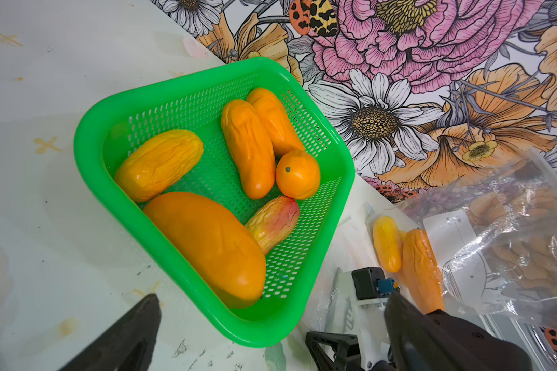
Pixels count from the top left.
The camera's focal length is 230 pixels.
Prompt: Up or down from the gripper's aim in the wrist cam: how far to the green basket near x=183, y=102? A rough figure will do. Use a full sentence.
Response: In the wrist view, the vertical jog that puts the tool tip in line with the green basket is 37 millimetres up.

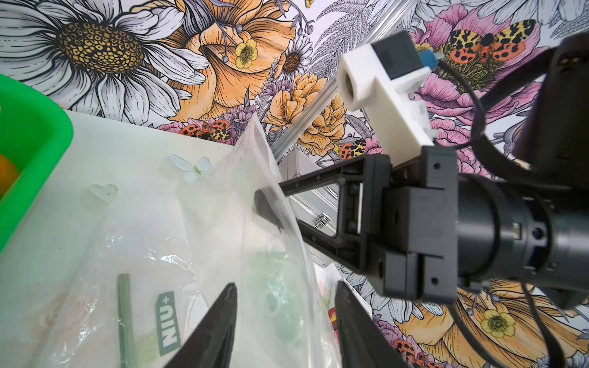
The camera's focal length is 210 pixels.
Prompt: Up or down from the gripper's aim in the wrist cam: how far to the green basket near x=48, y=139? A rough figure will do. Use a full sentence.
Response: In the wrist view, the vertical jog that puts the tool tip in line with the green basket is 20 millimetres up.

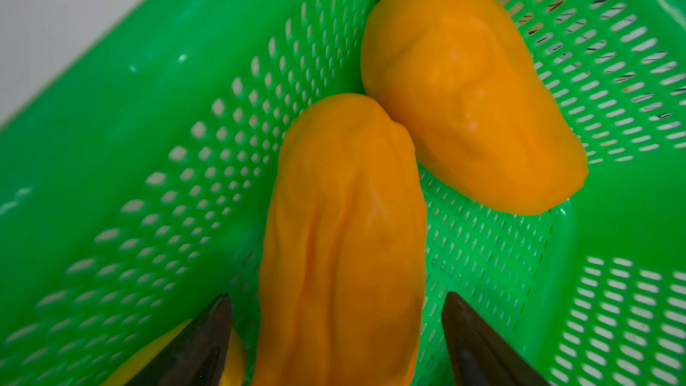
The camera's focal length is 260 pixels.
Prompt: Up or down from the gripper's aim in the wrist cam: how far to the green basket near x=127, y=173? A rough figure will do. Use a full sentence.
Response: In the wrist view, the vertical jog that puts the tool tip in line with the green basket is 59 millimetres up.

